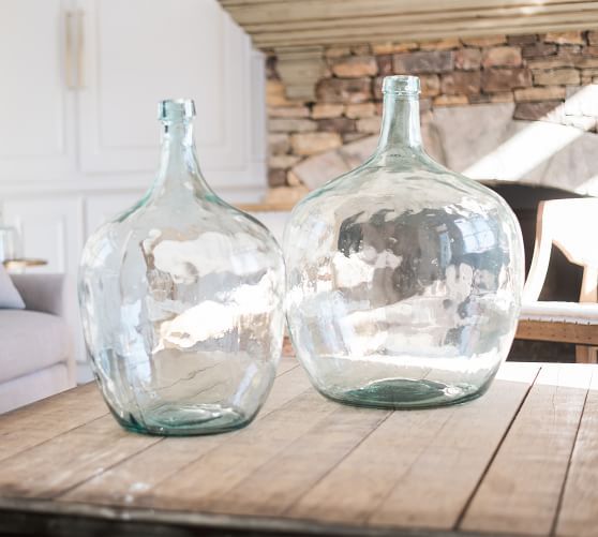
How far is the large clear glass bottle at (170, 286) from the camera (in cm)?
87.8
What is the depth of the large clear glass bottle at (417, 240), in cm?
99.0
